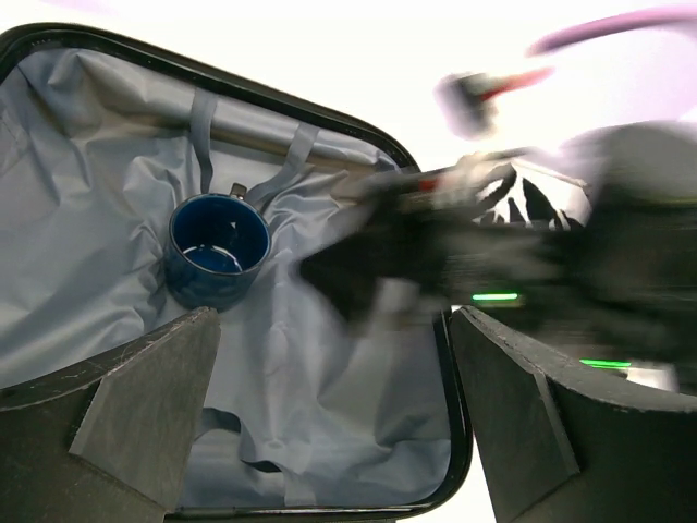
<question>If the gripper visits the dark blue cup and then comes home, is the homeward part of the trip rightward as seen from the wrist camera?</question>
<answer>yes</answer>
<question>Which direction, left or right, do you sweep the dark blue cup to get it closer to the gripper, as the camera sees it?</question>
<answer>right</answer>
